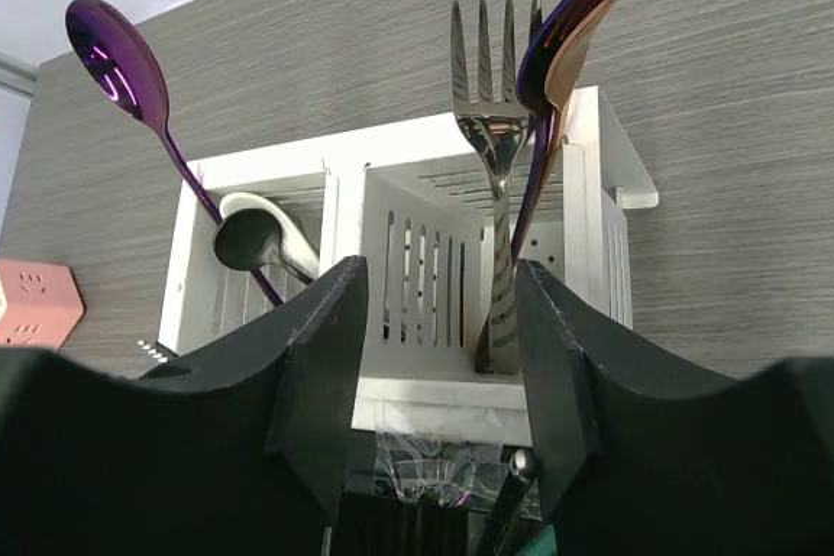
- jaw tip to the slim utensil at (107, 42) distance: 17 cm
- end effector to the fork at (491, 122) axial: 5 cm
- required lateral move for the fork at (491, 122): right
